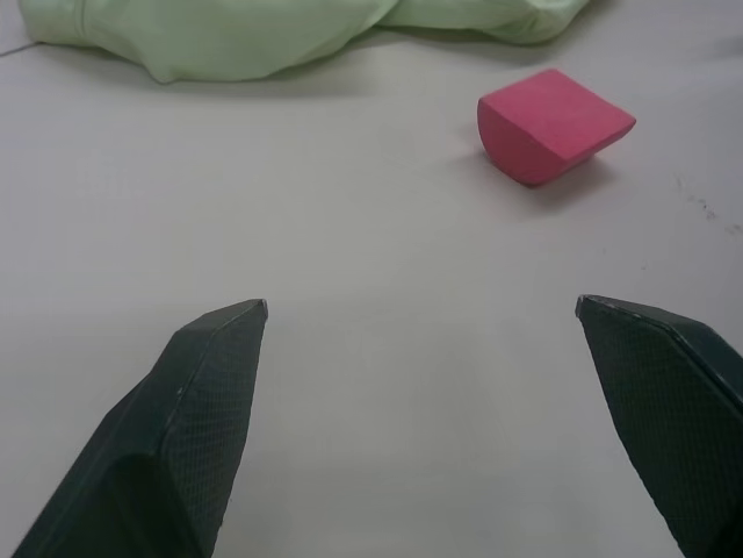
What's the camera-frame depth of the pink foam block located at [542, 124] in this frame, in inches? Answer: 7.7 inches.
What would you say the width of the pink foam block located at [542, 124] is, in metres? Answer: 0.054 metres.
